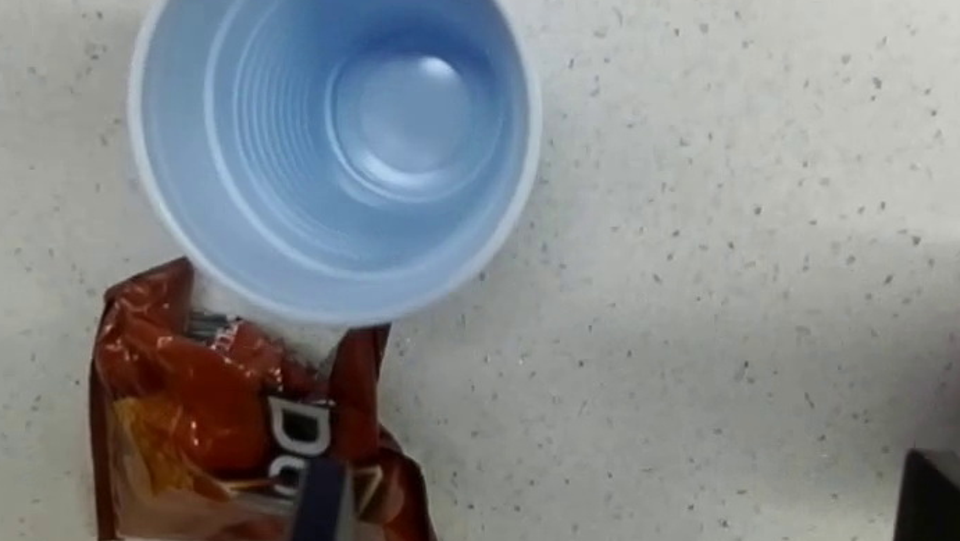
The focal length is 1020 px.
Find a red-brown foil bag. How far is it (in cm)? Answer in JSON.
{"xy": [220, 410], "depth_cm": 29.9}
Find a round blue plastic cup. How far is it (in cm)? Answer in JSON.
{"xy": [336, 118], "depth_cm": 33.0}
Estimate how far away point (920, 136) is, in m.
0.32
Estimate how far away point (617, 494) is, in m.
0.36
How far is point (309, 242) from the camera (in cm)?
27.5
